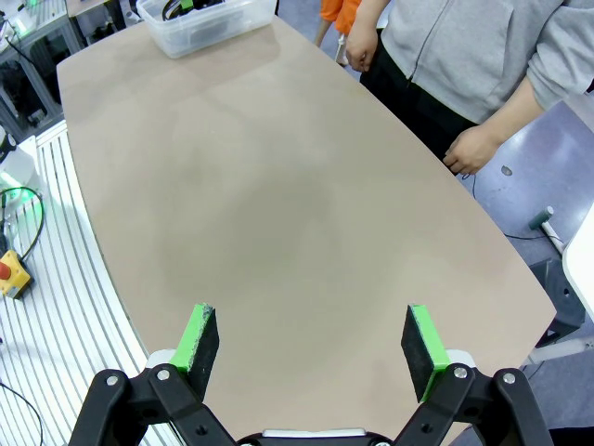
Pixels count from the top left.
closer to camera: the table seen at (279, 214) or the spot at pixel (568, 179)? Answer: The table seen at (279, 214)
So how far away from us is the spot at pixel (501, 315) in this picture? Measure in inches. Answer: Approx. 18.5 inches
Say the depth of the spot at pixel (368, 263). Measure in inches. Answer: Approx. 19.6 inches
